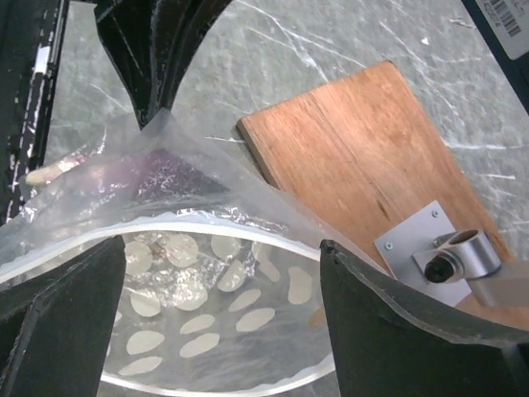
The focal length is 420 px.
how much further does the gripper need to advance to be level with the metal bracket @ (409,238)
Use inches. Still 6.4 inches.
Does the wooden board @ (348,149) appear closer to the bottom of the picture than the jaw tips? No.
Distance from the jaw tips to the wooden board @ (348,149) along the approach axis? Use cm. Around 24.3 centimetres to go.
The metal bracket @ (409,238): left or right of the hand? That's right.
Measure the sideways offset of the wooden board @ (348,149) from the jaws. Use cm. 12.5 centimetres right, roughly.
